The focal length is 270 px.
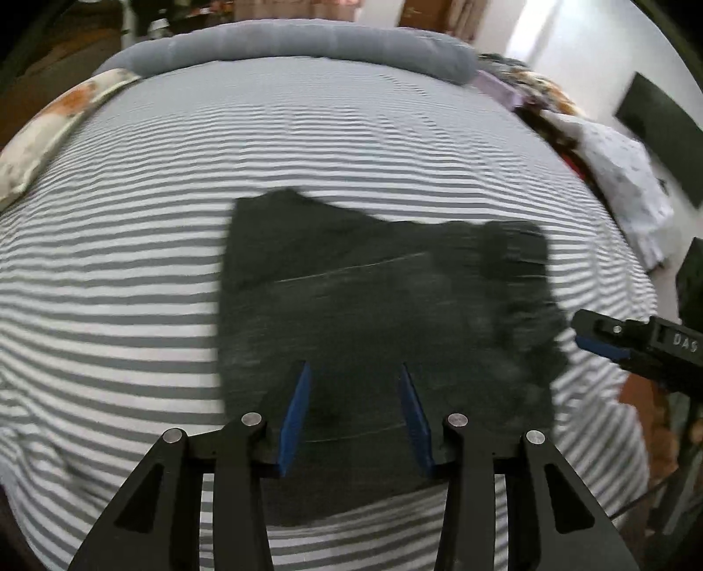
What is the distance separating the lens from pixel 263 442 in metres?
0.065

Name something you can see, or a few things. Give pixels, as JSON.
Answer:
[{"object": "folded pants", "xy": [378, 316]}]

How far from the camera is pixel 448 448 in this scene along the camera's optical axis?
0.064m

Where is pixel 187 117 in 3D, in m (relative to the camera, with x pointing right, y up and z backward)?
(-0.272, 0.293, -0.309)

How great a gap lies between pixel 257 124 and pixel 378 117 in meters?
0.208

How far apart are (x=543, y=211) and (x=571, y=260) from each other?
0.103 m

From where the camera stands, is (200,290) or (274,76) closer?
(200,290)

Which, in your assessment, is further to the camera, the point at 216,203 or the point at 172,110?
the point at 172,110

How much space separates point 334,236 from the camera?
8.60 inches

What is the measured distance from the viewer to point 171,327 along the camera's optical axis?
16.0cm

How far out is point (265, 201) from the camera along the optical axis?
232 millimetres

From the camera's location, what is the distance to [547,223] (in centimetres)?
35.5

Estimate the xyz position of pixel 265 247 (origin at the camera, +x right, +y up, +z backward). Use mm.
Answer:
(-69, 38, -204)

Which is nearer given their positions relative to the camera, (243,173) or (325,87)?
(243,173)

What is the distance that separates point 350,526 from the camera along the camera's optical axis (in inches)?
4.88

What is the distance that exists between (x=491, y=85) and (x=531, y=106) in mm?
459

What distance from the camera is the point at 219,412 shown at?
142mm

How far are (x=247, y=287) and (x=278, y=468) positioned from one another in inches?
5.83
